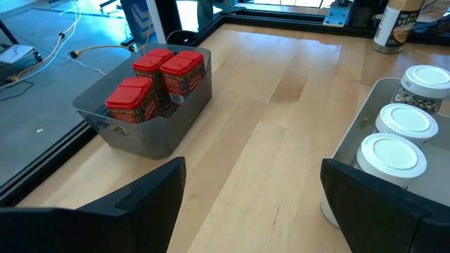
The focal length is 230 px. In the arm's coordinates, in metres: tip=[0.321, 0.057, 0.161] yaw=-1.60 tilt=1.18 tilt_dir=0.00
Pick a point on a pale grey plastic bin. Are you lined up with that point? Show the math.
Pale grey plastic bin: pixel (150, 138)
Going straight down, the gripper lands: below the picture
Offset right in the picture ≈ -0.119 m
Offset up in the picture ≈ 0.144 m
Picture right, in the arm's axes = (cos(yaw), sin(yaw)) = (cos(-1.60), sin(-1.60)) = (-0.029, -1.000)
Picture up, in the arm's axes = (-sin(yaw), cos(yaw)) = (1.000, -0.029)
Move = offset right × picture right + offset up × picture up = -0.119 × (-0.029, -1.000) + 0.144 × (1.000, -0.029) = (0.147, 0.115) m
Target = tip + move = (0.321, 0.057) + (0.147, 0.115) = (0.468, 0.172) m
Distance to move = √(0.147² + 0.115²) = 0.187 m
Lined up (within 0.02 m)? 0.187 ≥ 0.02, so no
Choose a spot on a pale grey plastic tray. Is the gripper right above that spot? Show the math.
Pale grey plastic tray: pixel (430, 186)
Going straight down, the gripper lands: below the picture
Offset right in the picture ≈ 0.222 m
Offset up in the picture ≈ 0.085 m
Picture right, in the arm's axes = (cos(yaw), sin(yaw)) = (cos(-1.60), sin(-1.60)) = (-0.029, -1.000)
Picture up, in the arm's axes = (-sin(yaw), cos(yaw)) = (1.000, -0.029)
Move = offset right × picture right + offset up × picture up = 0.222 × (-0.029, -1.000) + 0.085 × (1.000, -0.029) = (0.079, -0.224) m
Target = tip + move = (0.321, 0.057) + (0.079, -0.224) = (0.400, -0.167) m
Distance to move = √(0.079² + (-0.224)²) = 0.238 m
Lined up (within 0.02 m)? 0.238 ≥ 0.02, so no
